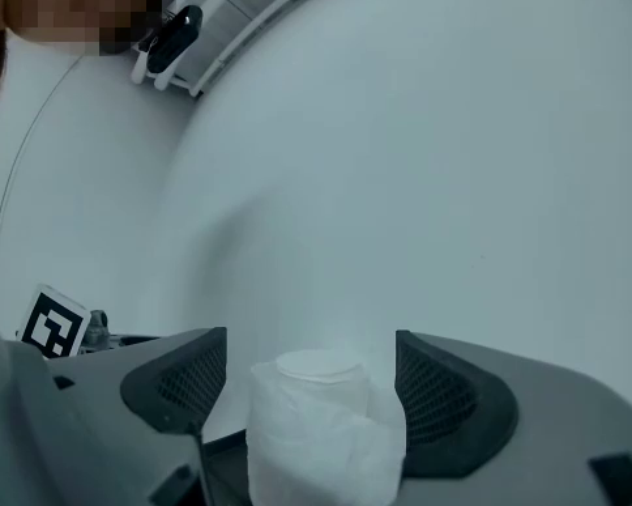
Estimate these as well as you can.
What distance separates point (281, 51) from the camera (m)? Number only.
0.408
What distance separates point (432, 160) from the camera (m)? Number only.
0.151
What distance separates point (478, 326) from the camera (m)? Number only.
0.115
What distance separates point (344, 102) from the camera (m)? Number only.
0.225
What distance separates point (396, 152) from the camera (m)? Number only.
0.173
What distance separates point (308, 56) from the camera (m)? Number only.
0.310
